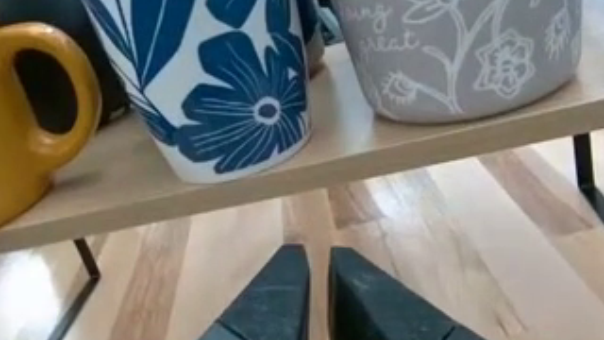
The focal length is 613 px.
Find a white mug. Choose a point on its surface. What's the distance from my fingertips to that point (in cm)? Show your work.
Where the fingertips would meet: at (320, 271), depth ≈ 10.9 cm
White mug: at (197, 32), depth ≈ 22.6 cm
Ahead = object depth - fingertip depth = 22.6 - 10.9 = 11.7 cm
Right of the fingertips ≈ -3.4 cm
Down from the fingertips ≈ -6.8 cm
Total distance = √(ahead² + right² + down²) = √(11.7² + (-3.4)² + (-6.8)²) = 14.0 cm
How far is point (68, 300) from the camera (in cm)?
49.8
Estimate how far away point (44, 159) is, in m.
0.305
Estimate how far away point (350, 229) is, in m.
0.473
